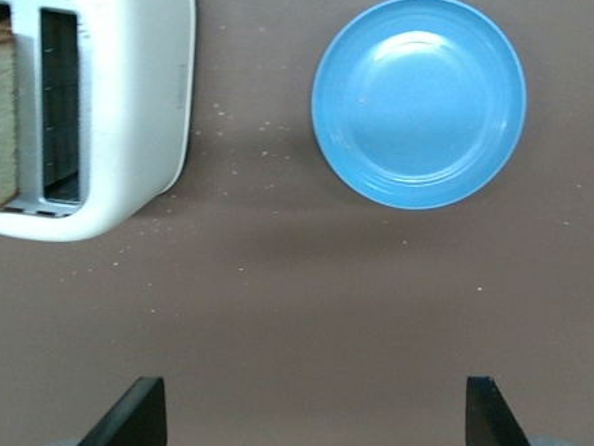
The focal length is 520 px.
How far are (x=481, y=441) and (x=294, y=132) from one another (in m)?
0.410

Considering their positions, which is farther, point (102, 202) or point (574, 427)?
point (574, 427)

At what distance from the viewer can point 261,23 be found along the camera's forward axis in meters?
0.480

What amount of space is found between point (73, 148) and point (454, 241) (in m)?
0.366

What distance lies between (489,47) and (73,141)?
1.186 feet

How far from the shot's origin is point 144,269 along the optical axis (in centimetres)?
57.2

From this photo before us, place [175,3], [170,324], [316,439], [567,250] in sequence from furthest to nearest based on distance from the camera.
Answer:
[316,439] → [170,324] → [567,250] → [175,3]

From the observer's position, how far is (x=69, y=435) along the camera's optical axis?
64.9 centimetres

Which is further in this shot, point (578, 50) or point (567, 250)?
point (567, 250)

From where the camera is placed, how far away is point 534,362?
0.576 m

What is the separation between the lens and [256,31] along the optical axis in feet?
1.585

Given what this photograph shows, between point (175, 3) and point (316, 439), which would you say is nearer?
point (175, 3)

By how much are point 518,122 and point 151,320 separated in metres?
0.434

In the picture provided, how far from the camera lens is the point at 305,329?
1.911 feet

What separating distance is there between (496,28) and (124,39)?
309 mm

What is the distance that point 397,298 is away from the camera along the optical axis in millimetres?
563

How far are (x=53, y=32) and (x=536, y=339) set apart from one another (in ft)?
1.791

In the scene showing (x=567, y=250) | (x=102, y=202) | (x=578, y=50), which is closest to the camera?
(x=102, y=202)

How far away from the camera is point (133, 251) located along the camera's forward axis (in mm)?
566

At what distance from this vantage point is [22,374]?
0.625 meters

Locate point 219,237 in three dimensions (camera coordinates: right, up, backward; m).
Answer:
(-0.079, -0.014, -0.553)

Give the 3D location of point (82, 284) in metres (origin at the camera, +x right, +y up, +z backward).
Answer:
(-0.227, -0.064, -0.583)

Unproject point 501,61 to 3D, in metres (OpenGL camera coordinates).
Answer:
(0.189, 0.149, -0.456)
